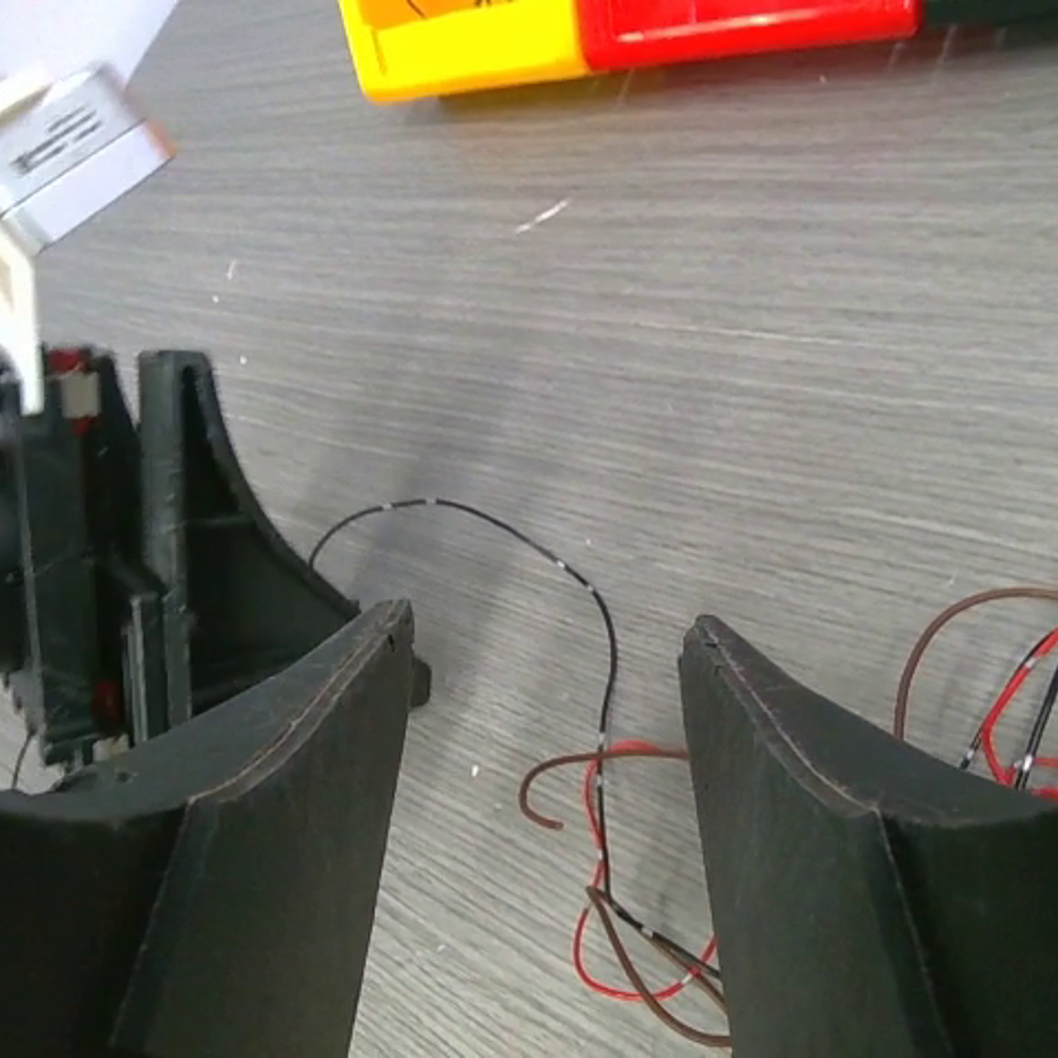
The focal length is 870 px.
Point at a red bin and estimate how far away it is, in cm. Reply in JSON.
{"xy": [627, 34], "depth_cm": 30.7}
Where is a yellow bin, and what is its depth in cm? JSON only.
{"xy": [415, 49], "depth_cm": 36.0}
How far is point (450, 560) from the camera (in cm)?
29.6
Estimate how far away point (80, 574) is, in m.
0.182
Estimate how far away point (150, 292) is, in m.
0.464
